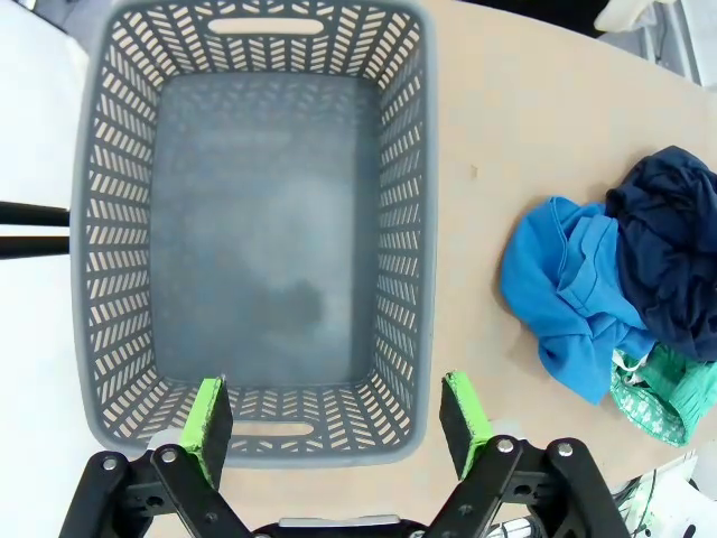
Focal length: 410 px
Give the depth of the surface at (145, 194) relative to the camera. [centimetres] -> about 30.7 centimetres
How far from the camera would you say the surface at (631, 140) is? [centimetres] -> about 39.6 centimetres
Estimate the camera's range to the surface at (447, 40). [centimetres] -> about 35.5 centimetres
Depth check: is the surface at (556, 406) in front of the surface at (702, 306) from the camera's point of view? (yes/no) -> no
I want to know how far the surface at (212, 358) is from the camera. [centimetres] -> about 34.1 centimetres
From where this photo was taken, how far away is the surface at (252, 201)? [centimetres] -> about 33.7 centimetres
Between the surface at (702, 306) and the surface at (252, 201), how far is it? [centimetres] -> about 43.9 centimetres
